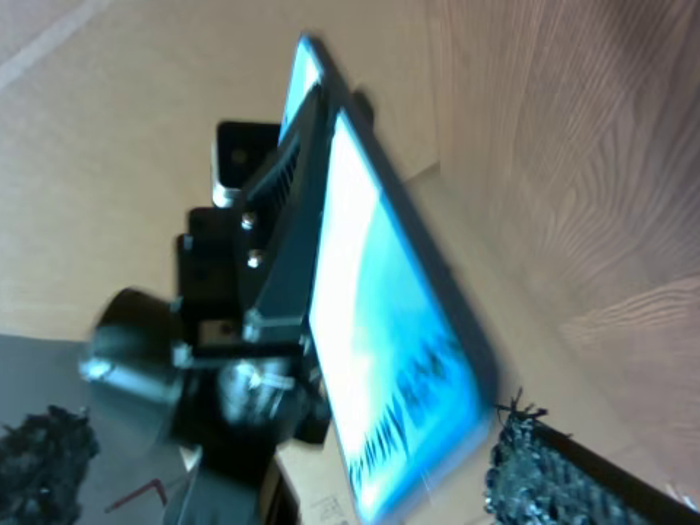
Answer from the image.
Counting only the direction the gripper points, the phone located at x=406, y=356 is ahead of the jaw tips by 0.005 m.
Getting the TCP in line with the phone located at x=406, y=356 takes 0.022 m right and 0.015 m up.
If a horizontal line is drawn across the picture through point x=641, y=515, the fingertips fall above it.
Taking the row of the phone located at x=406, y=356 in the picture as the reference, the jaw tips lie below it.
